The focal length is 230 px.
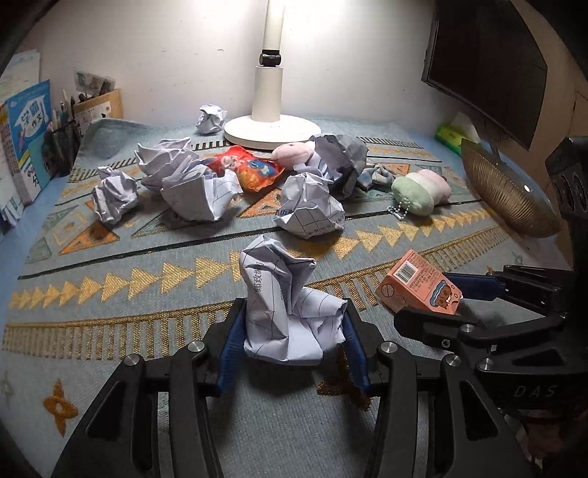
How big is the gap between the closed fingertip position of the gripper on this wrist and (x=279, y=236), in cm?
6.2

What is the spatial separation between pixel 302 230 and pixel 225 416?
5.21 inches

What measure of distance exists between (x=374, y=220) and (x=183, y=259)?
0.168 meters

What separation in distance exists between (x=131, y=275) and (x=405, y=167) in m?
0.369

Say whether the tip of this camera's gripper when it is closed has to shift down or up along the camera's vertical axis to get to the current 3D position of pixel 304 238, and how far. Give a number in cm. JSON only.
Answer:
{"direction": "up", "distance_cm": 4.1}

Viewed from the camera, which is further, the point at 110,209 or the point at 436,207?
the point at 436,207

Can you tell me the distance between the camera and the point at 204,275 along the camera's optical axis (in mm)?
143

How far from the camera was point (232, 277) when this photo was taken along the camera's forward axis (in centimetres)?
14.5

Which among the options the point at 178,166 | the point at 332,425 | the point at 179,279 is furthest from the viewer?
the point at 178,166

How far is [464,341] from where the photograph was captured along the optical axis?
2.86 inches

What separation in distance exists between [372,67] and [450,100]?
311mm

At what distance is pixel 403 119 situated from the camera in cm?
46.3

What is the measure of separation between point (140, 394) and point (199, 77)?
434mm

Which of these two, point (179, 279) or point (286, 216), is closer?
point (179, 279)

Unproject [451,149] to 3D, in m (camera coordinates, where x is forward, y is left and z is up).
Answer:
(0.483, -0.454, 0.274)

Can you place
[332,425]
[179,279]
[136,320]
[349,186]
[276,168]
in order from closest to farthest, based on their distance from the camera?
[332,425]
[136,320]
[179,279]
[349,186]
[276,168]

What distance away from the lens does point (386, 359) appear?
70mm

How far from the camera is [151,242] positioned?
0.517ft

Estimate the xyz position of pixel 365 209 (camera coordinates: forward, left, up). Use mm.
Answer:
(212, -72, 36)

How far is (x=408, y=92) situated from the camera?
408 mm

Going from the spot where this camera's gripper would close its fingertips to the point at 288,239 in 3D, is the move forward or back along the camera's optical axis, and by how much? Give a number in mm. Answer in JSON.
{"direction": "forward", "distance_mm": 43}

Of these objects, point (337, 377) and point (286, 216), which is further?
point (286, 216)

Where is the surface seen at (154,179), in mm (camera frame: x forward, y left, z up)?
(163, 119, 57)

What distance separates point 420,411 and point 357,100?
52.6 centimetres

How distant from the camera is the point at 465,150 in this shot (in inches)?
10.42

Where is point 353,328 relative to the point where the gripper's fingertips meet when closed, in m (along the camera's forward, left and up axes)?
(-0.039, -0.027, -0.001)

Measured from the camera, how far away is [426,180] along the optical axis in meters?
0.220
